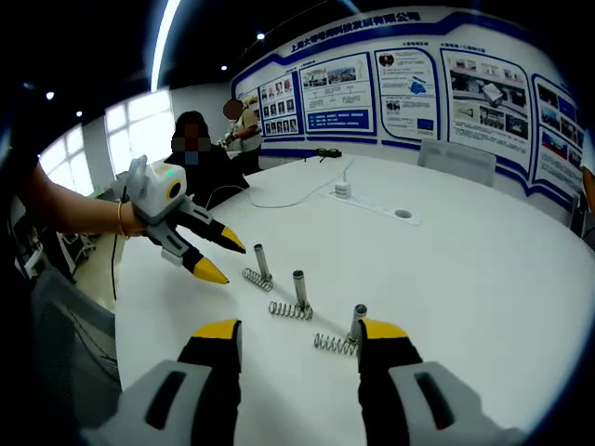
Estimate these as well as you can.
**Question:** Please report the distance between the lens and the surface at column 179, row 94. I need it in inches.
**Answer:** 118.4 in

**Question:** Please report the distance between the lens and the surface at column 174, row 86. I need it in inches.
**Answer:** 110.9 in

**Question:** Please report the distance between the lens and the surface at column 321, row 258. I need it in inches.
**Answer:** 12.0 in

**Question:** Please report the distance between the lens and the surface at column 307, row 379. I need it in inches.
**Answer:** 5.8 in

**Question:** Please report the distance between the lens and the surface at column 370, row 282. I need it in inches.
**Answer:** 9.8 in

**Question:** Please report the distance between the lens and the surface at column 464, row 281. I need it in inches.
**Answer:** 8.3 in

